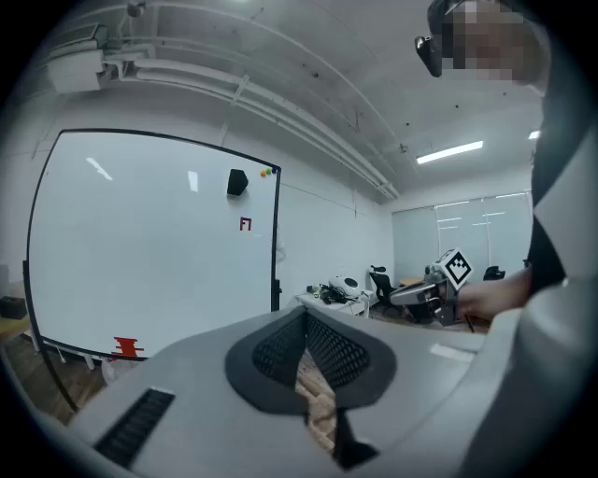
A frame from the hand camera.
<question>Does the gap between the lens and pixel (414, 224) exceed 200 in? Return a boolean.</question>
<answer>False</answer>
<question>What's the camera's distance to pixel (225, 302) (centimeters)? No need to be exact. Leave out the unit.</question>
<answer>50</answer>
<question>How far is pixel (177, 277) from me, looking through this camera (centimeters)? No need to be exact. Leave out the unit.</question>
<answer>40</answer>
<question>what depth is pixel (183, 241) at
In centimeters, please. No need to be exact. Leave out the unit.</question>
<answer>43</answer>
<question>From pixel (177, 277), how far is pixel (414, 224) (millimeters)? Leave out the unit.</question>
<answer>3885</answer>
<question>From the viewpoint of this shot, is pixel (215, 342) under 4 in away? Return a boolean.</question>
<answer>True</answer>
